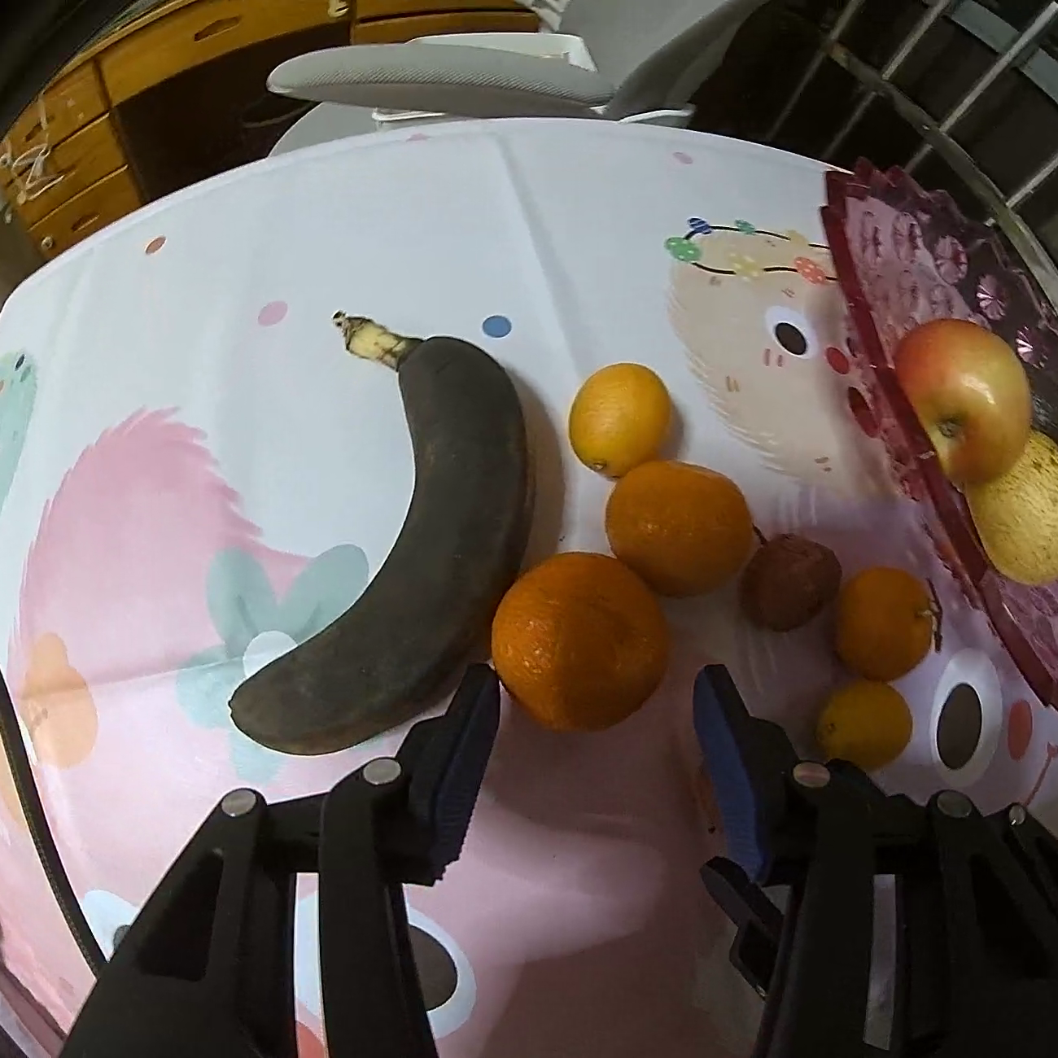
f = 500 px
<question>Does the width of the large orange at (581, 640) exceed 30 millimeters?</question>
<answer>Yes</answer>
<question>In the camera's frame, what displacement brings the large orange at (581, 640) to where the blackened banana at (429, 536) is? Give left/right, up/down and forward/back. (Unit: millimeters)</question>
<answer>Left: 37 millimeters, up: 23 millimeters and forward: 9 millimeters</answer>
